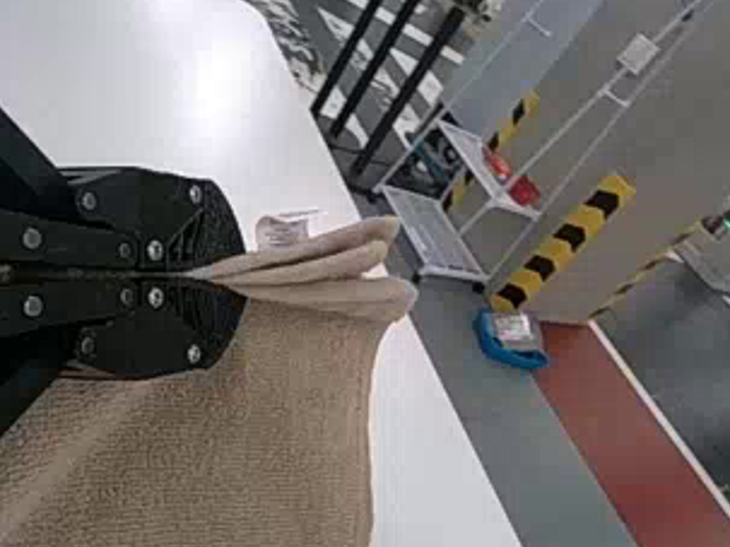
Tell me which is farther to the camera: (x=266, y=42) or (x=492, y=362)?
(x=492, y=362)

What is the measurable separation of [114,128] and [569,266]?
206.9 centimetres

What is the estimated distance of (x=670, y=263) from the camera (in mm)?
5246

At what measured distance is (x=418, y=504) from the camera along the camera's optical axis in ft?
1.192

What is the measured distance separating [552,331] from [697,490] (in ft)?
3.113

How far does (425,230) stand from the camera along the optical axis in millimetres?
2371

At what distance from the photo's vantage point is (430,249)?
7.444ft

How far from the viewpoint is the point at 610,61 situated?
2.019 m

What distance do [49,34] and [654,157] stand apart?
1.903m

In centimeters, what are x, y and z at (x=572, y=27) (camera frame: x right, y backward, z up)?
(89.1, -214.7, 105.8)

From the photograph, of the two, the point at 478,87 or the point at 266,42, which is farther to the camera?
the point at 478,87

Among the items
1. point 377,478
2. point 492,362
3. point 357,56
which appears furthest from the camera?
point 357,56

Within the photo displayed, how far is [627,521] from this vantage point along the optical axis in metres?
1.782

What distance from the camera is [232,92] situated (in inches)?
26.55

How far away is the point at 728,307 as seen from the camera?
17.302ft

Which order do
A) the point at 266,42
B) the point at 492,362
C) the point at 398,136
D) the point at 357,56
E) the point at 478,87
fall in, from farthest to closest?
the point at 357,56
the point at 398,136
the point at 478,87
the point at 492,362
the point at 266,42

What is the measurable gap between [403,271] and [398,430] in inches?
69.74

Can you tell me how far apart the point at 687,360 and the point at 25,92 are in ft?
12.828

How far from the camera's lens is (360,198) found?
2408mm

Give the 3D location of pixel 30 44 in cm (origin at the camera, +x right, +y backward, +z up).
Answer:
(-32.6, -54.8, 22.5)

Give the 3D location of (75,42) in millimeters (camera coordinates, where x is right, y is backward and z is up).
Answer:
(-305, -588, 247)

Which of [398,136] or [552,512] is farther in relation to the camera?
[398,136]

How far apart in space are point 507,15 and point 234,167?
228.1 cm
